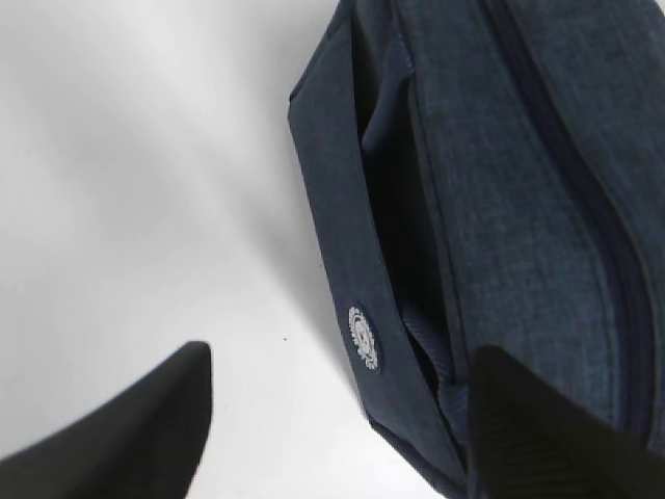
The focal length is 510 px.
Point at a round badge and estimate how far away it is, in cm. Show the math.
Pixel: (365, 338)
Endpoints: (351, 306), (375, 370)
Apparent span = sqrt((375 - 351)^2 + (370 - 306)^2) = 68 px
Real span ≈ 2.9 cm
Distance = focal length * real span / apparent span = 510 * 2.9 / 68 = 21.8 cm
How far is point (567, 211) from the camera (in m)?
0.13
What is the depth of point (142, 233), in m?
0.31
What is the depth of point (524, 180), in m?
0.13
